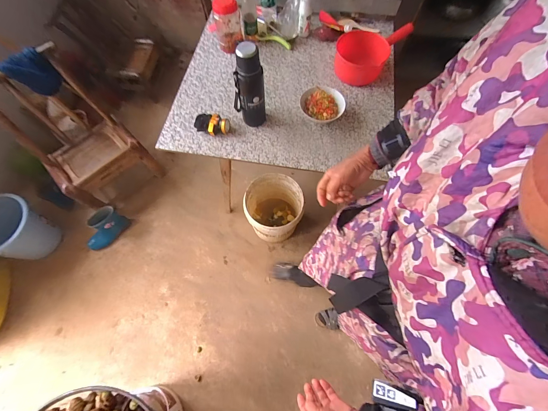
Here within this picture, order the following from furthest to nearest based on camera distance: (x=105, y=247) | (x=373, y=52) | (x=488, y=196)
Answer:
(x=105, y=247), (x=373, y=52), (x=488, y=196)

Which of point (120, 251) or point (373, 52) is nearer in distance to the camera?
point (373, 52)

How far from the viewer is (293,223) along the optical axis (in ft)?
3.793

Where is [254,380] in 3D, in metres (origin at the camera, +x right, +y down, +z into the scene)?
(-0.089, 0.783, 1.156)

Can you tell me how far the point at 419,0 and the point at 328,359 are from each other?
1798 millimetres

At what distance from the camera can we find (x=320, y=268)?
0.667 meters

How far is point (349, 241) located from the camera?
1.669 ft

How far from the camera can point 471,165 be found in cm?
19.8

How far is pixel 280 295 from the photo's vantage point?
1.284 meters

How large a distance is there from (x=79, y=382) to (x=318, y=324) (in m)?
1.099

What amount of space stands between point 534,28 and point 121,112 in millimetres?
1969

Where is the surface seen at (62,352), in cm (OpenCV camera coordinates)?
(-99.0, 68.8, 121.0)

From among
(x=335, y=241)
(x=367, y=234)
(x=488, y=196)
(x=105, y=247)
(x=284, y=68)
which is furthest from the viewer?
(x=105, y=247)

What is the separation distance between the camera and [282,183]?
127.1 centimetres

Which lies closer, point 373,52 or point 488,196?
point 488,196

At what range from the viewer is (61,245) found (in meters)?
1.406

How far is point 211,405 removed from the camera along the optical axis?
1.119 m

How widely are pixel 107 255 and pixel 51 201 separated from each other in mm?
420

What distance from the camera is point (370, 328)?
0.402m

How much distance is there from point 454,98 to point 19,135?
1.566 metres

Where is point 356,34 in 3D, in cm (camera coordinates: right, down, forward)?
(29.8, -61.4, 92.7)

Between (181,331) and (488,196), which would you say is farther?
(181,331)

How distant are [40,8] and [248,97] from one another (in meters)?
1.712
